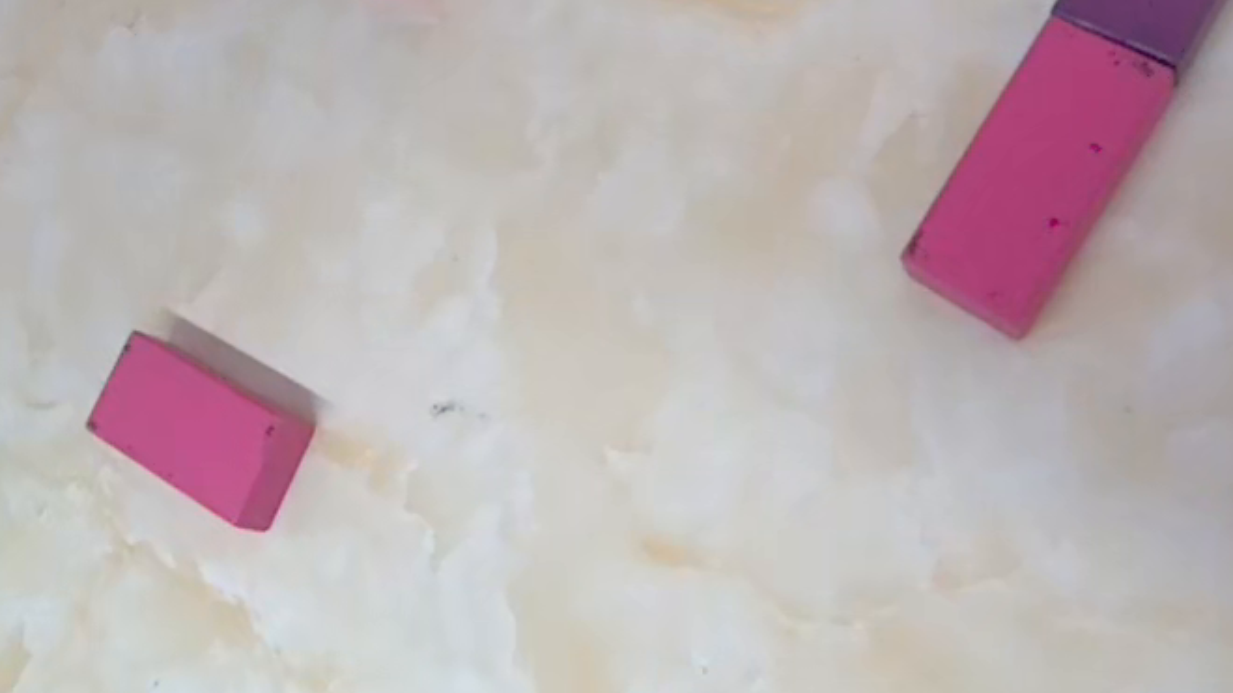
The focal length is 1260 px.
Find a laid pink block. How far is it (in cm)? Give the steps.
Pixel: (1011, 217)
Edges: (957, 306), (1116, 46)
Size in pixels = √((1116 − 957)² + (306 − 46)²) = 305 px
Physical size ≈ 6.2 cm
Depth = focal length × physical size ÷ size in pixels = 1260 × 6.2 ÷ 305 = 25.6 cm
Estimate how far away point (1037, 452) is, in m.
0.267
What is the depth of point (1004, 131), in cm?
27.3
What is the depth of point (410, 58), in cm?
35.8
